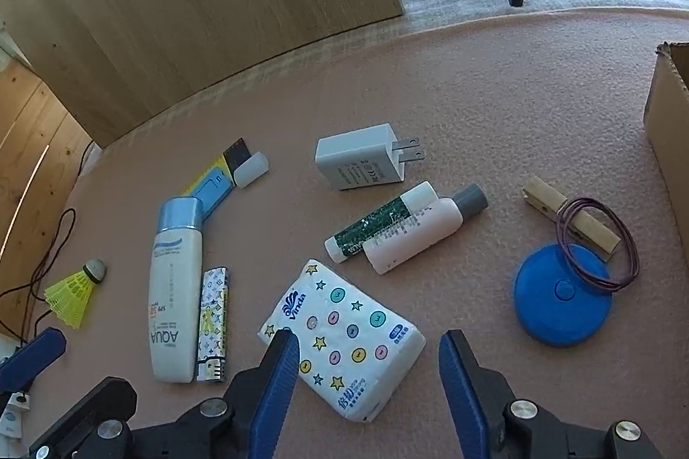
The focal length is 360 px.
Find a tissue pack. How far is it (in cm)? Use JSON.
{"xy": [348, 338], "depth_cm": 16.7}
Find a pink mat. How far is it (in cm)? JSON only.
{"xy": [483, 85], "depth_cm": 23.5}
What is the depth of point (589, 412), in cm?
13.4
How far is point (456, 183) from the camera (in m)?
0.211
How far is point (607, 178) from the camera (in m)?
0.174
